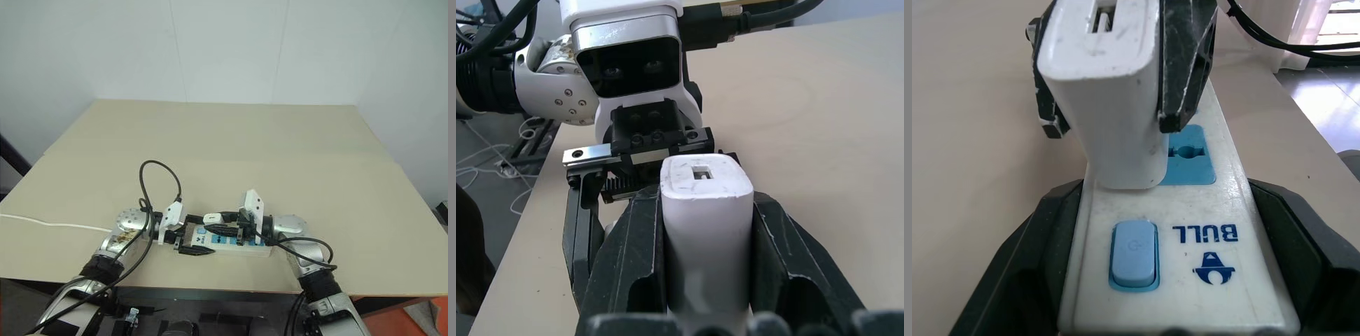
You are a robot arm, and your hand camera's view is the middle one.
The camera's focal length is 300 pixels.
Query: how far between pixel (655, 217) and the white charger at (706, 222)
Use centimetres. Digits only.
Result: 1.2
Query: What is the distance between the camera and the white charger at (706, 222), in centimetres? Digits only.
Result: 6.8
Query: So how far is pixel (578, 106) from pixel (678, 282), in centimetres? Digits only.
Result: 19.1
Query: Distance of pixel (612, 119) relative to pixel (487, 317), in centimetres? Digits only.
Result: 13.3
